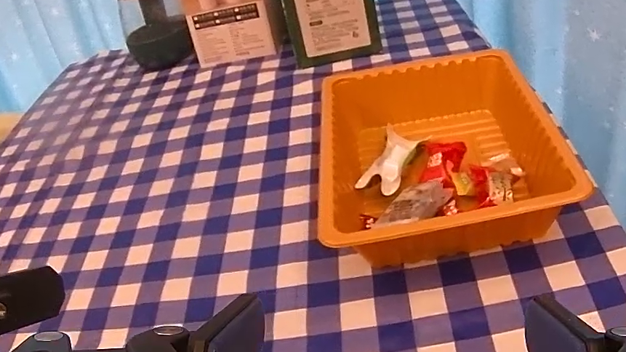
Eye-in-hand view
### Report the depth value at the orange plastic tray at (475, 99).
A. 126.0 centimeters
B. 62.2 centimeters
B. 62.2 centimeters

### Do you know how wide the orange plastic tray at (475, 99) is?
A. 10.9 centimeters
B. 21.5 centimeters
B. 21.5 centimeters

